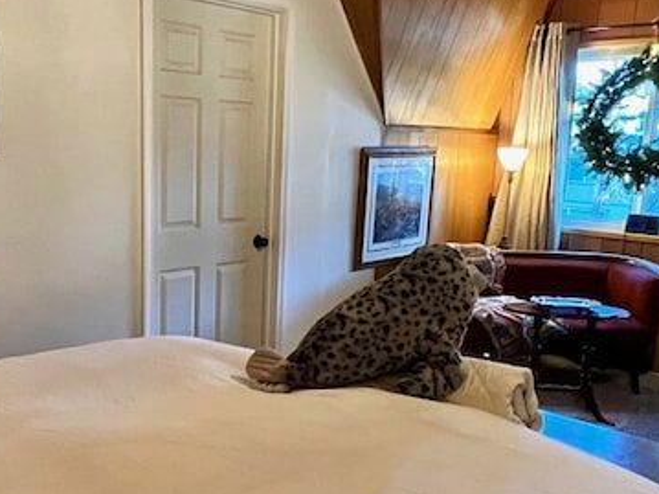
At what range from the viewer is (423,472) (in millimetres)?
1359

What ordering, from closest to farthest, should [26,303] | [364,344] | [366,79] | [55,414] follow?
[55,414] → [364,344] → [26,303] → [366,79]

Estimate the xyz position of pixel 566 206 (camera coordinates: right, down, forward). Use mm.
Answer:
(1688, -290, 5241)

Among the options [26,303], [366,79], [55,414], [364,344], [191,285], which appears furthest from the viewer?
[366,79]

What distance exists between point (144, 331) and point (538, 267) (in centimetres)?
278

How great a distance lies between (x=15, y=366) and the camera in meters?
1.84

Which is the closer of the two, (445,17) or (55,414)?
(55,414)

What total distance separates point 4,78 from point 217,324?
5.25ft

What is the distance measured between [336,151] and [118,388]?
2479mm

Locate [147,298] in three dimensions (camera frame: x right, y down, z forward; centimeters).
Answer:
(-80, 22, 302)

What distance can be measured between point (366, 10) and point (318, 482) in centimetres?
294

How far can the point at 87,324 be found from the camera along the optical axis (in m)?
2.82

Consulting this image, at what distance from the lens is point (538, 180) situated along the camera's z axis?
511 cm

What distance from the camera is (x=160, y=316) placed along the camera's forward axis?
10.5 feet

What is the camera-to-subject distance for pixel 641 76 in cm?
468

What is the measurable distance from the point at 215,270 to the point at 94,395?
179cm

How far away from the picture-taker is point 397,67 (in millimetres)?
4052

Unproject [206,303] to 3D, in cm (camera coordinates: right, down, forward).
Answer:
(-61, 28, 344)

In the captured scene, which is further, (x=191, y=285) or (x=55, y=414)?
(x=191, y=285)

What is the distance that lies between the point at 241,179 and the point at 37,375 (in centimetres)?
193

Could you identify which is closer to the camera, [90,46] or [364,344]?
[364,344]

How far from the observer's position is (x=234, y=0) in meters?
3.25

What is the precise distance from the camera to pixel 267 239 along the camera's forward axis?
3673 mm
